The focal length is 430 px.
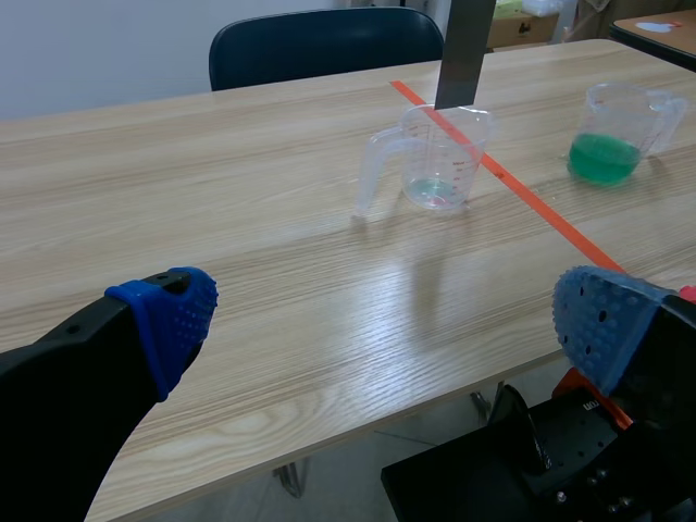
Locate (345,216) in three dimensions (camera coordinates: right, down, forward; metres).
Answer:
(-0.006, -0.056, 0.456)

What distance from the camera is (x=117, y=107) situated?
63.3 centimetres

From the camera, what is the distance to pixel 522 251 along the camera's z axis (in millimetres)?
420

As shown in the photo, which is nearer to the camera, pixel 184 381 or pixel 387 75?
pixel 184 381

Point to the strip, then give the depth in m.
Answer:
(465,49), 0.341 m

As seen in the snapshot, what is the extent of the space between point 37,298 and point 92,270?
49 millimetres

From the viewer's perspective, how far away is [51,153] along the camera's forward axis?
0.537m

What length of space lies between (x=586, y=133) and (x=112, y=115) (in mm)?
632

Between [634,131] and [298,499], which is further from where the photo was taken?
[298,499]

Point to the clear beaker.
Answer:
[435,162]

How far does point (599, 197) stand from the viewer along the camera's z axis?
0.485 m

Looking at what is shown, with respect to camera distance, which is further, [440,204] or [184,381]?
[440,204]

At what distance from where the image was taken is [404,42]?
0.794 metres

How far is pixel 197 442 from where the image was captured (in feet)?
0.935

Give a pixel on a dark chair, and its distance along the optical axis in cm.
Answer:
(326, 38), 75.6 cm

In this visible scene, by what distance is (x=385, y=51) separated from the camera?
791 millimetres

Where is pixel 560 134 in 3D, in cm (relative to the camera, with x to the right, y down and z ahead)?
(29.1, -18.8, 58.9)

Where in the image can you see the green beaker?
[613, 137]

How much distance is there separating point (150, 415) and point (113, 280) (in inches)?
5.94

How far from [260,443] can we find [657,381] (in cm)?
25.6

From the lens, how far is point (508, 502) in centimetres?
46.9
